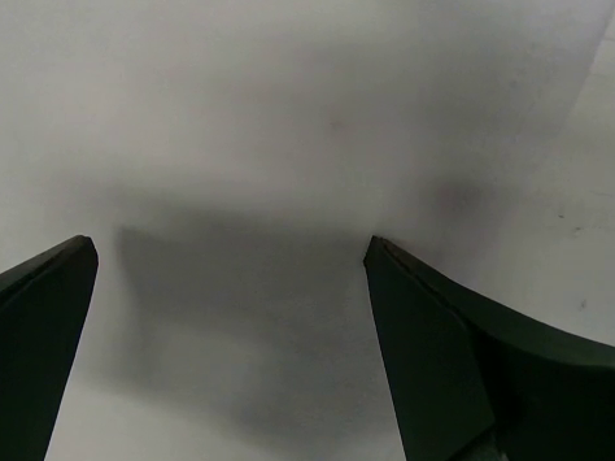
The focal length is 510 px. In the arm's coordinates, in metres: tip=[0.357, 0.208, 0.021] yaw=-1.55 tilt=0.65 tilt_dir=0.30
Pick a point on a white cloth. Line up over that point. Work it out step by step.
White cloth: at (223, 77)
Where the gripper would land: (237, 240)
Offset right in the image ≈ -0.003 m
Offset up in the image ≈ 0.050 m
Image right, in the arm's axes = (cos(yaw), sin(yaw)) = (cos(-1.55), sin(-1.55)) = (0.021, -1.000)
Image up, in the arm's axes = (-sin(yaw), cos(yaw)) = (1.000, 0.021)
Move = offset right × image right + offset up × image up = -0.003 × (0.021, -1.000) + 0.050 × (1.000, 0.021) = (0.050, 0.004) m
Goal = tip + move = (0.357, 0.208) + (0.050, 0.004) = (0.407, 0.212) m
Distance to move = √(0.050² + 0.004²) = 0.050 m
Lined up before moving (within 0.02 m)? 0.050 ≥ 0.02, so no
